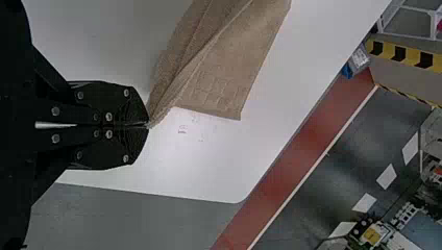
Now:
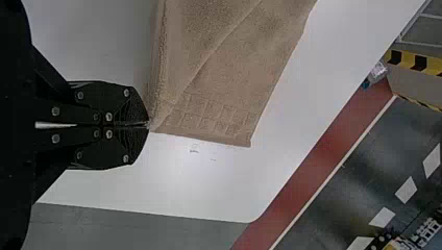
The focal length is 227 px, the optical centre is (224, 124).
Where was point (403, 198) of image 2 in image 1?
[384, 184]
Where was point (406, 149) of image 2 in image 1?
[386, 137]
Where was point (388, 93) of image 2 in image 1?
[370, 83]
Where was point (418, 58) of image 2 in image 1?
[398, 49]
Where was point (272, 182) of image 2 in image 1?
[258, 164]
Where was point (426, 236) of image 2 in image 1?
[404, 220]
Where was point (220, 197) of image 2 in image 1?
[208, 177]
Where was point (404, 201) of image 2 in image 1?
[385, 187]
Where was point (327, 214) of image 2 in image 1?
[313, 200]
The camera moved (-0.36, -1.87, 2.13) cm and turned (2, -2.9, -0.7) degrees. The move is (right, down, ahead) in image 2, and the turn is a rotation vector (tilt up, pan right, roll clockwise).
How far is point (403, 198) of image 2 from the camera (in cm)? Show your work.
Match in image 1: (384, 184)
Lens distortion: small
Without the rotation = (384, 184) rotated by (-2, 2.9, 0.7) degrees = (403, 197)
Parallax in y = 197 − 198 = -1 px, too small to triangulate
Depth by eye ≈ 603.3 cm
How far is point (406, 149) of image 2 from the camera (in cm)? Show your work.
Match in image 1: (386, 137)
Lens distortion: small
Without the rotation = (386, 137) rotated by (-2, 2.9, 0.7) degrees = (404, 148)
Parallax in x = 404 − 406 = -2 px, too small to triangulate
Depth by eye ≈ 397.0 cm
